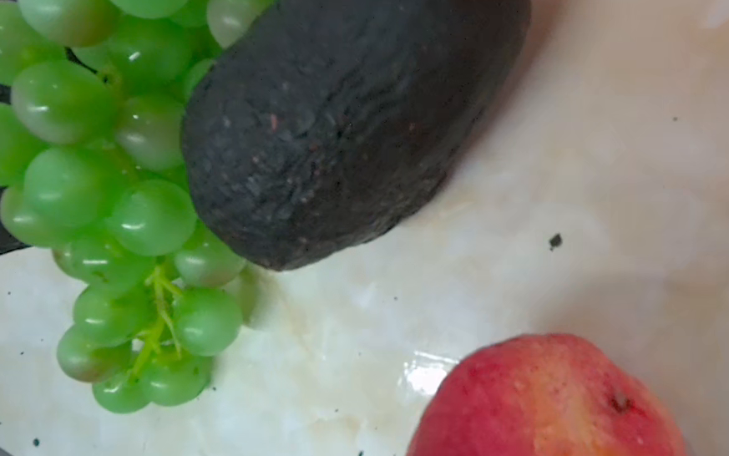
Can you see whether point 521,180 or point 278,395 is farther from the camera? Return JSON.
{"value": "point 278,395"}
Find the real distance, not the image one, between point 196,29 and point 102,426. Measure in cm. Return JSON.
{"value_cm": 15.2}
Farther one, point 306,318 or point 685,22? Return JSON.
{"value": "point 306,318"}
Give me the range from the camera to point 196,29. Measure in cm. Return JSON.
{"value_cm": 16.3}
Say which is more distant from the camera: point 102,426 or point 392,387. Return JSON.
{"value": "point 102,426"}
